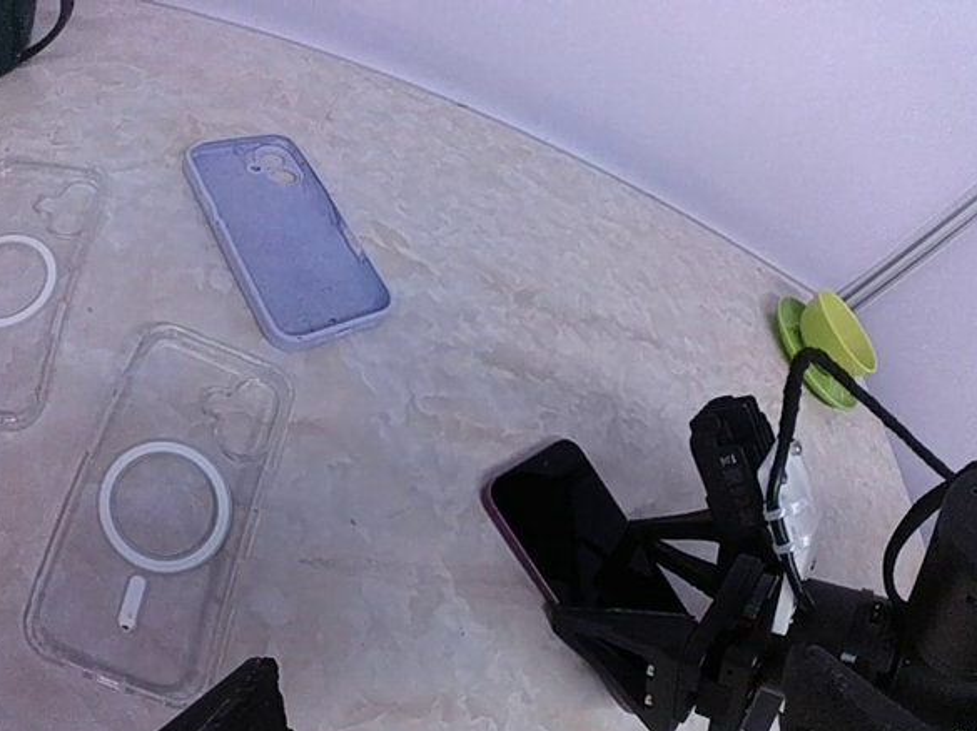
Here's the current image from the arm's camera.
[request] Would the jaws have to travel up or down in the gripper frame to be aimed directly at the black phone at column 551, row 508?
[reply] Shift down.
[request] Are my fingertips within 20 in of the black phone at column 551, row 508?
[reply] yes
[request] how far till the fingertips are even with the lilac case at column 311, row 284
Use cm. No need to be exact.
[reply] About 23 cm along the axis.
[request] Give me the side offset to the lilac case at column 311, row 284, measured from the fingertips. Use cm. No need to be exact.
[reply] About 11 cm to the left, I think.
